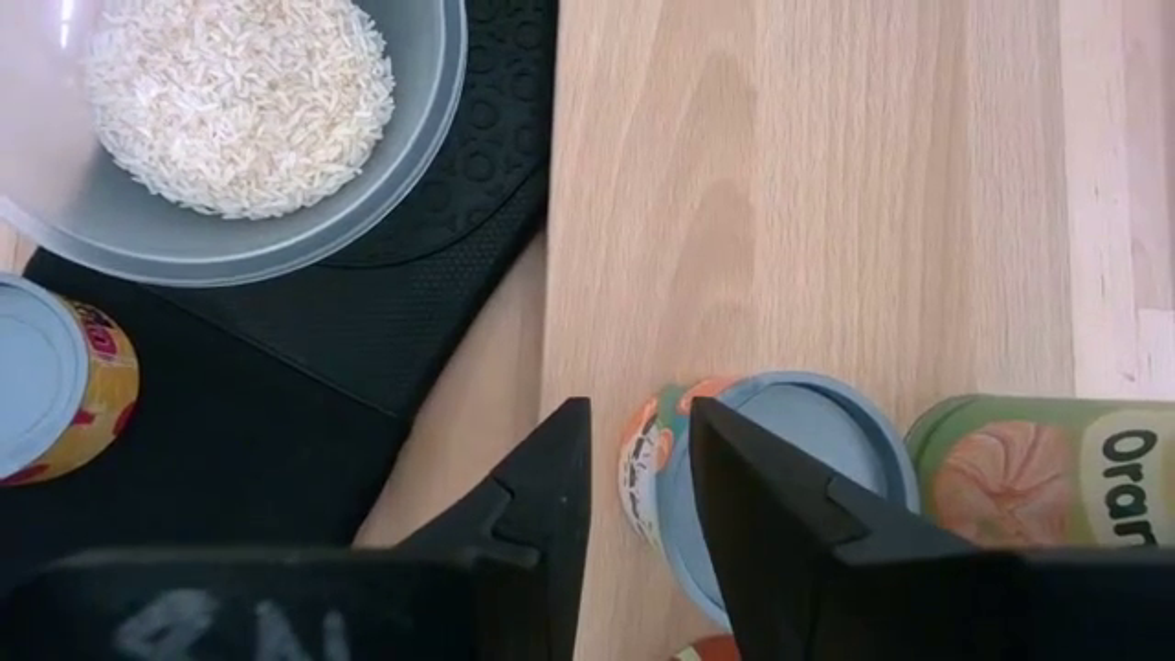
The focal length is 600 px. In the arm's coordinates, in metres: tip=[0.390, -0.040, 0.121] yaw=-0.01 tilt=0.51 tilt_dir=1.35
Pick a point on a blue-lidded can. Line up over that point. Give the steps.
Blue-lidded can: pixel (821, 425)
Going straight down, the gripper lands at: (586, 423)
Error right in the image: about 0.052 m
Error up in the image: about 0.001 m
Image right, in the arm's axes = (cos(yaw), sin(yaw)) = (cos(-0.01), sin(-0.01)) = (1.000, -0.010)
Image up, in the arm's axes = (-sin(yaw), cos(yaw)) = (0.010, 1.000)
Move = error right * image right + error up * image up = 0.052 * (1.000, -0.010) + 0.001 * (0.010, 1.000) = (0.052, 0.000) m
New position = tip + move = (0.390, -0.040) + (0.052, 0.000) = (0.442, -0.040) m
Length of the move = sqrt(0.052^2 + 0.000^2) = 0.052 m
Lined up already (within 0.02 m)? 0.052 >= 0.02, so no
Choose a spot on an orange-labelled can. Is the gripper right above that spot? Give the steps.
Orange-labelled can: pixel (1038, 472)
Going straight down, the gripper lands at: (586, 423)
Error right in the image: about 0.114 m
Error up in the image: about -0.012 m
Image right, in the arm's axes = (cos(yaw), sin(yaw)) = (cos(-0.01), sin(-0.01)) = (1.000, -0.010)
Image up, in the arm's axes = (-sin(yaw), cos(yaw)) = (0.010, 1.000)
Move = error right * image right + error up * image up = 0.114 * (1.000, -0.010) + (-0.012) * (0.010, 1.000) = (0.114, -0.013) m
New position = tip + move = (0.390, -0.040) + (0.114, -0.013) = (0.504, -0.053) m
Length of the move = sqrt(0.114^2 + (-0.013)^2) = 0.115 m
Lined up (within 0.02 m)? 0.115 >= 0.02, so no
